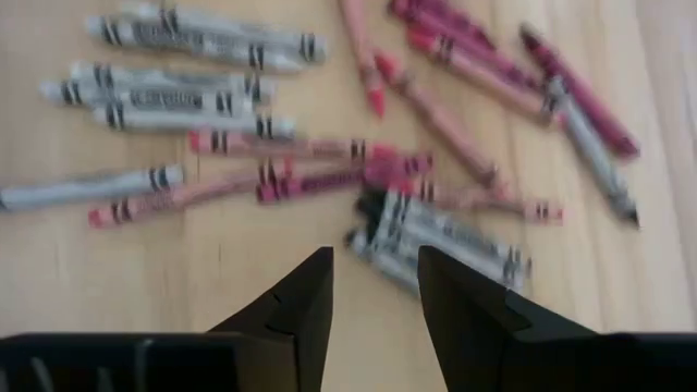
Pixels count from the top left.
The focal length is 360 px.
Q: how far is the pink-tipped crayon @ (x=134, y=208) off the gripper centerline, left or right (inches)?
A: 4 in left
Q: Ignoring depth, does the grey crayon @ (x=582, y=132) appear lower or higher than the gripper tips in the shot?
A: higher
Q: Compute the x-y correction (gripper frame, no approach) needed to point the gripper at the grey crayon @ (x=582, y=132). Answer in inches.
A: 4 in right; 1 in up
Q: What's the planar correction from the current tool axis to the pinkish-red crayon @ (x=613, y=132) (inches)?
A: 5 in right; 1 in up
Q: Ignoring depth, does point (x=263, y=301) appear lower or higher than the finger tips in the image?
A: lower
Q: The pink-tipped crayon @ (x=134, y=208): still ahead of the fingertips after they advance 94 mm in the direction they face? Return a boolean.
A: false
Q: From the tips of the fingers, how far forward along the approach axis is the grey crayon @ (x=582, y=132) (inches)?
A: 3 in
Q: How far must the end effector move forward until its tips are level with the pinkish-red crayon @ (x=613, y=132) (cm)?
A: 9 cm
